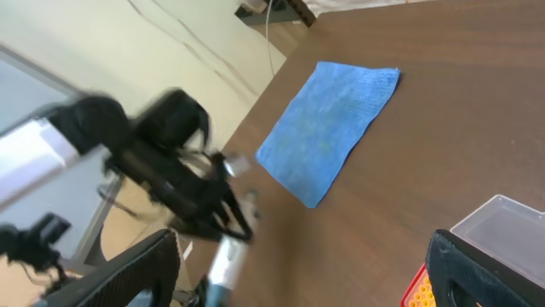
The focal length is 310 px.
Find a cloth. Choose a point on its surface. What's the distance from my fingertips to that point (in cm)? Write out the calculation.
Where the fingertips would meet: pixel (302, 234), depth ≈ 9.9 cm
Cloth: pixel (343, 97), depth ≈ 66.8 cm
Ahead = object depth - fingertip depth = 66.8 - 9.9 = 56.9 cm
Right of the fingertips ≈ 8.9 cm
Down from the fingertips ≈ -11.8 cm
Distance = √(ahead² + right² + down²) = √(56.9² + 8.9² + (-11.8)²) = 58.8 cm
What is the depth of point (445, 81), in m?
0.502
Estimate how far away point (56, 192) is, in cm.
124.6
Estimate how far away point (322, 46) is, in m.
0.865
